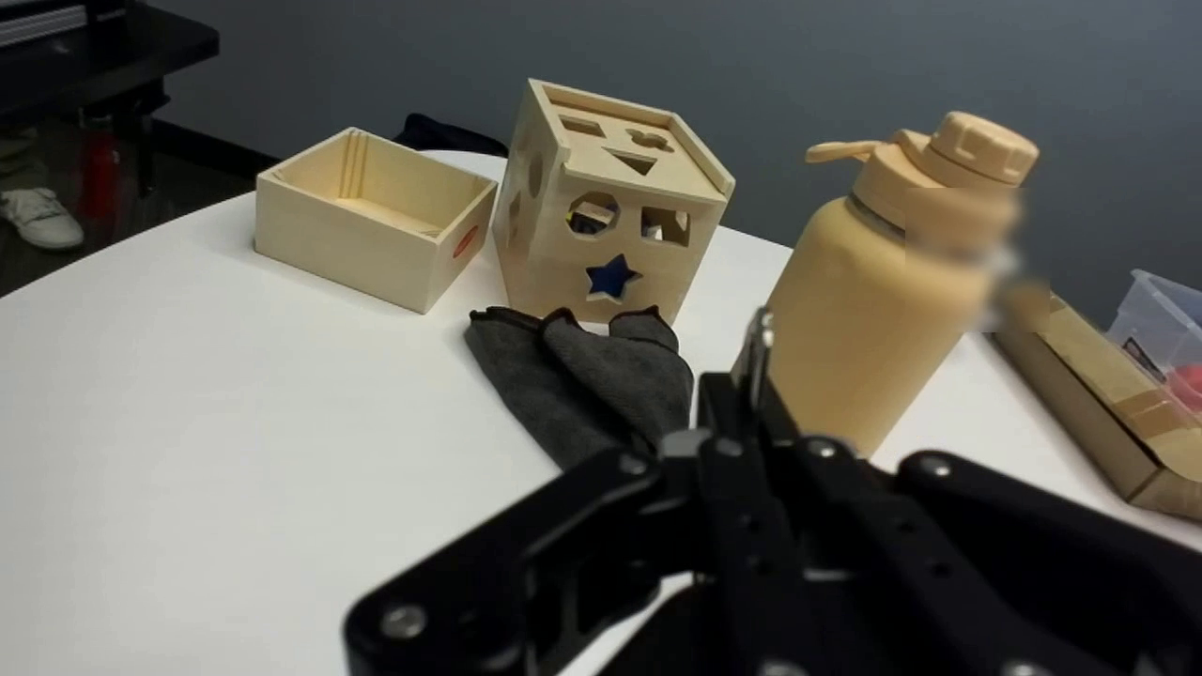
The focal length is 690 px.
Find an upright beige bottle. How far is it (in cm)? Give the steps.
Pixel: (850, 330)
Edges: (793, 251), (986, 305)
Span in the image = √((986 - 793)² + (305 - 251)²) = 200 px
Real span ≈ 8.9 cm
Distance = focal length · real span / span in the image = 690 · 8.9 / 200 = 30.7 cm
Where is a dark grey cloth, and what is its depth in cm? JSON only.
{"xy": [586, 390], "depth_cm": 45.4}
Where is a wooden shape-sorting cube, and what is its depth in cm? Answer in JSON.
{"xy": [540, 229], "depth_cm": 49.5}
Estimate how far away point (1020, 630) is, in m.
0.075
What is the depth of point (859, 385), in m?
0.329
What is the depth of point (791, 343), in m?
0.340
